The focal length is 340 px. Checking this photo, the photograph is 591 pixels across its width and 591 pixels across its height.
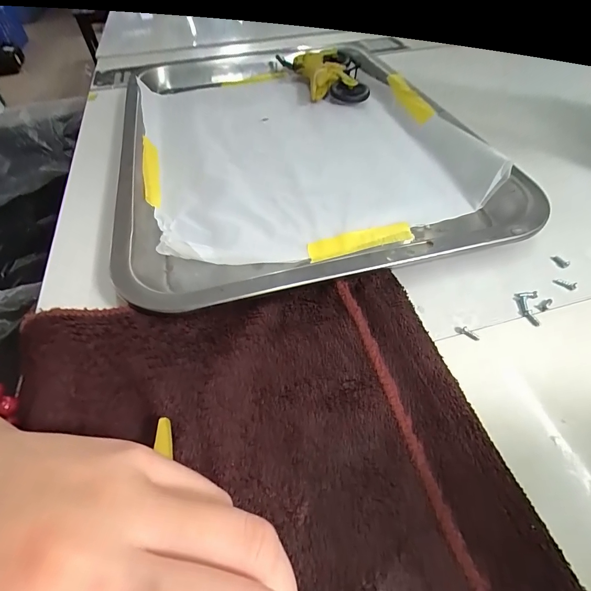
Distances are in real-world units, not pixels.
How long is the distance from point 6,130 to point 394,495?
2.413ft

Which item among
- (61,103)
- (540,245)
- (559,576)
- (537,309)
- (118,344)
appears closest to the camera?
(559,576)

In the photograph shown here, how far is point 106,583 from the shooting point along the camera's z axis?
0.069 meters

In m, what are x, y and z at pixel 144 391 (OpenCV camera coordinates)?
(-0.066, 0.042, 0.148)

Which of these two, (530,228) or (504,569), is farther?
(530,228)

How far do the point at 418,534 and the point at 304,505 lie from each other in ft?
0.132

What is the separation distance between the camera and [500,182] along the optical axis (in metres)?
0.233

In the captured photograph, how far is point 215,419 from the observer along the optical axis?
0.458 feet

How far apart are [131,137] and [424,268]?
0.789 feet

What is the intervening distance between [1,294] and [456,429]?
1.385 feet

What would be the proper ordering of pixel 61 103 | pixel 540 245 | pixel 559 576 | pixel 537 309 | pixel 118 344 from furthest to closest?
1. pixel 61 103
2. pixel 540 245
3. pixel 537 309
4. pixel 118 344
5. pixel 559 576

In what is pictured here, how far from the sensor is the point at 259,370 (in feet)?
0.519

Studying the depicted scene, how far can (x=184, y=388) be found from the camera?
148 millimetres

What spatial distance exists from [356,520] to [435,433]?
47 mm

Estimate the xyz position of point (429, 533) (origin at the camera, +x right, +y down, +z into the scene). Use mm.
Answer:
(46, 82, 118)

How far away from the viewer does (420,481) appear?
127 mm

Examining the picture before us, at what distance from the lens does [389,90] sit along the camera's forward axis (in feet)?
1.134

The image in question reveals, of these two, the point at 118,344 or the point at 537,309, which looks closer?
the point at 118,344

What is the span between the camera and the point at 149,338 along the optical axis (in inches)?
6.56

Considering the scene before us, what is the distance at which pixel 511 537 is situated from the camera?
0.386 ft

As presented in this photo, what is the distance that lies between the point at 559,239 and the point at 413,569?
20.5 centimetres

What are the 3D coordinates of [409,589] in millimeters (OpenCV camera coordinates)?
(37, 95, 110)

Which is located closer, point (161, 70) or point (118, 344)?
point (118, 344)
